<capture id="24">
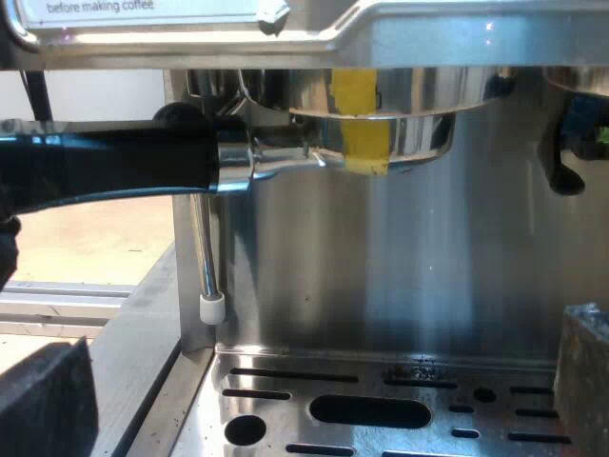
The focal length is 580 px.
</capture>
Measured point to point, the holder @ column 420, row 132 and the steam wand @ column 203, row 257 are 13.4 centimetres apart.
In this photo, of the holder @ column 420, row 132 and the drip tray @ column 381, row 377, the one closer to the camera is the holder.
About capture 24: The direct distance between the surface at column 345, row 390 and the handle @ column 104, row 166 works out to 16.8 centimetres.
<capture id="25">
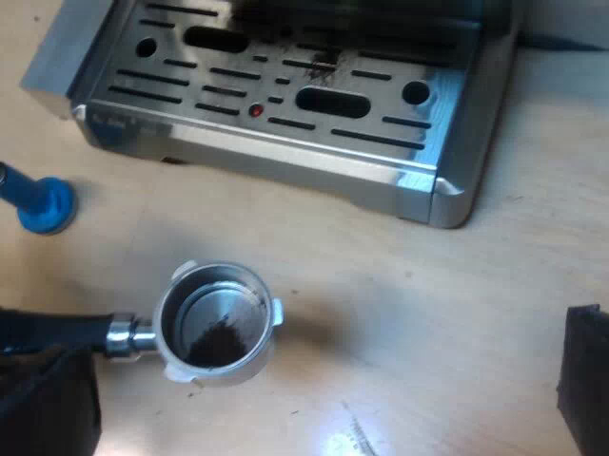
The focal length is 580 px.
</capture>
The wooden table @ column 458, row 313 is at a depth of 40.5 centimetres.
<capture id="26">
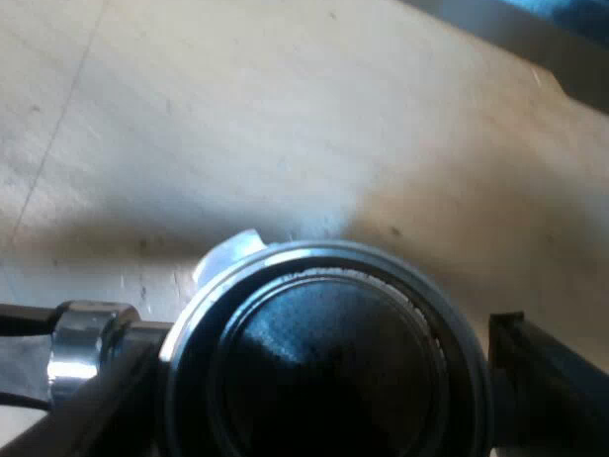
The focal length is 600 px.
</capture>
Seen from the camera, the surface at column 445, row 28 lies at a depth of 22.8 centimetres.
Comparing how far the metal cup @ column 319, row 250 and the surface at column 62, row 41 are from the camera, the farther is the surface at column 62, row 41.
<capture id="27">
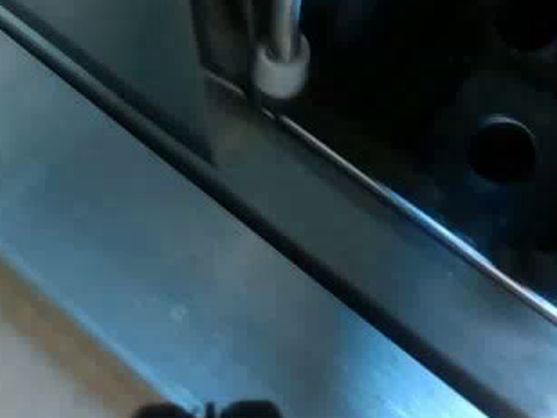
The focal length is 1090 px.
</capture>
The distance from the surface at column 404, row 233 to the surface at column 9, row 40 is 12.6 centimetres.
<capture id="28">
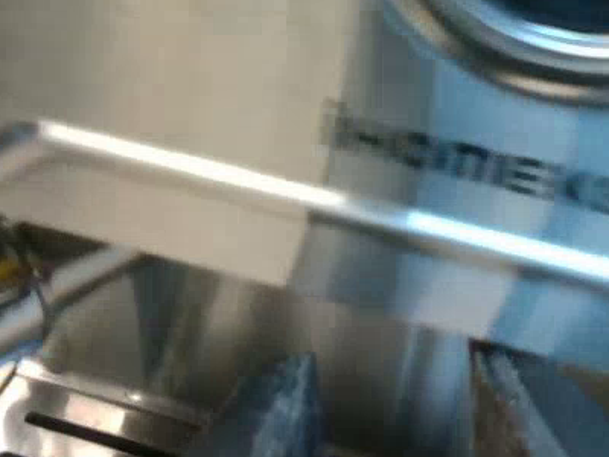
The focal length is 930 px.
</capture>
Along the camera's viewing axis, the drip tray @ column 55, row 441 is 30.2 centimetres out.
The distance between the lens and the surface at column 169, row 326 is 28.9 centimetres.
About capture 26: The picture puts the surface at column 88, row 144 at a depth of 25.5 centimetres.
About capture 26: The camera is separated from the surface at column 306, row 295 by 11.7 centimetres.
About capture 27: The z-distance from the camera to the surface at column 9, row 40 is 31.6 centimetres.
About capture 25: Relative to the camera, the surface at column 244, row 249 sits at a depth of 45.7 centimetres.
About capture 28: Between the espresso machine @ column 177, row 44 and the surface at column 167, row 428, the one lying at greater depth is the surface at column 167, row 428.
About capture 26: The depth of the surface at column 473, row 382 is 10.5 centimetres.
